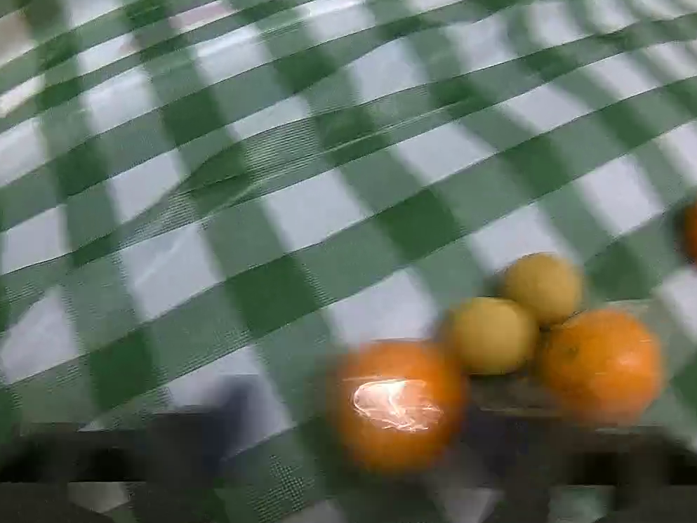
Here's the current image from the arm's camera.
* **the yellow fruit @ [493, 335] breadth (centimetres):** 2.9
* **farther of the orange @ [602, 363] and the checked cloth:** checked cloth
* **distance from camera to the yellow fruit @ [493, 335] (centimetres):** 15.3
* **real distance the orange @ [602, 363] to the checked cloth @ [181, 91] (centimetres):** 21.3
